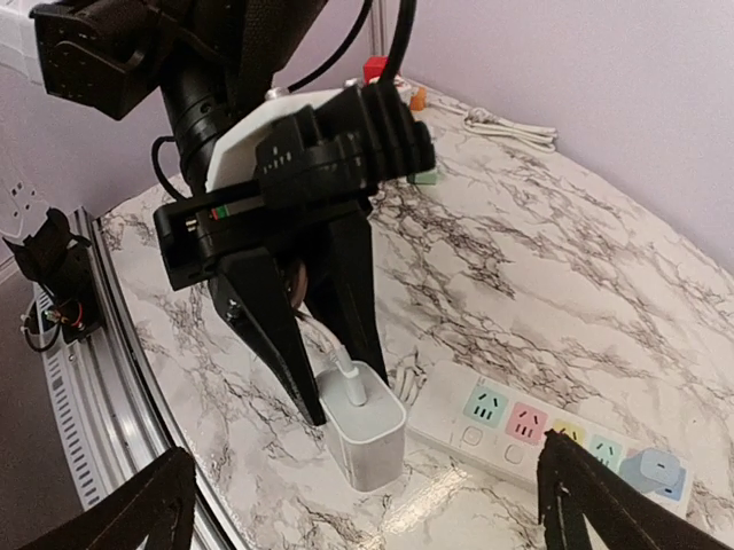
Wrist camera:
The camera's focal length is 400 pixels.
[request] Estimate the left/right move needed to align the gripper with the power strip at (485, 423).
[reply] right 11.3 centimeters
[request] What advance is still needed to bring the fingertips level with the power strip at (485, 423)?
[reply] 16.8 centimeters
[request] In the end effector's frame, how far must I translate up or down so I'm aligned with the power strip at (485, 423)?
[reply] down 17.3 centimeters
